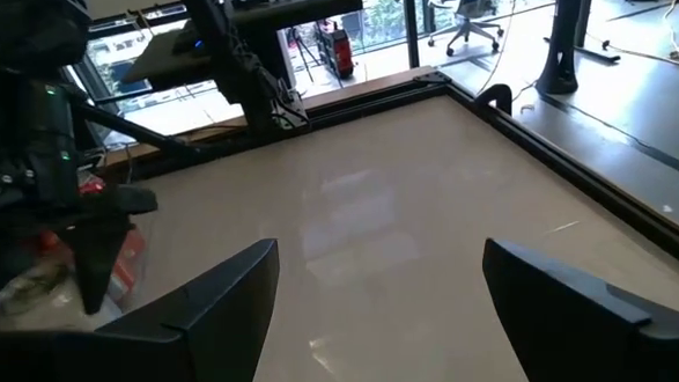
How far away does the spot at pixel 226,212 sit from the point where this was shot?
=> 56.3 cm
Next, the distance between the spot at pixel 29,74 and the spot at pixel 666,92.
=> 301.7 cm
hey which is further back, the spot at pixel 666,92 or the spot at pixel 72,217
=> The spot at pixel 666,92
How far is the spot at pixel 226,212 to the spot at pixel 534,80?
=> 278.2 cm
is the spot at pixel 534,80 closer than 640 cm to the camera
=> Yep
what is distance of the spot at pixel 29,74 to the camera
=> 31.4 cm
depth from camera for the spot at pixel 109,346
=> 4.4 cm
